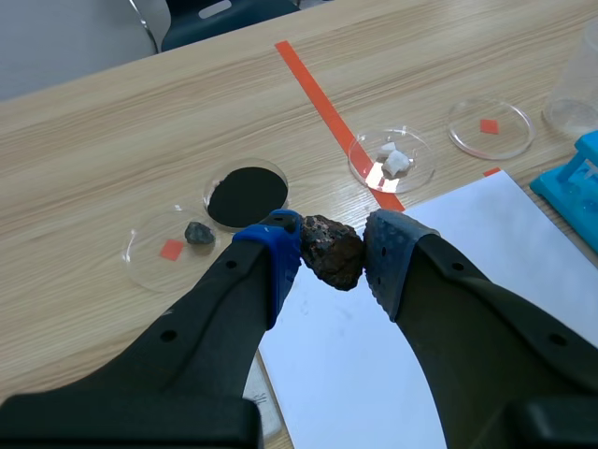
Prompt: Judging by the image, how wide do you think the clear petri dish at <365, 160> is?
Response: 9.3 cm

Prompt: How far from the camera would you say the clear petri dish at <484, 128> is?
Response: 41.8 cm

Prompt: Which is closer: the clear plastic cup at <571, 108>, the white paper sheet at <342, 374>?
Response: The white paper sheet

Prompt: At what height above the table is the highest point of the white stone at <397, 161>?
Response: 1.7 cm

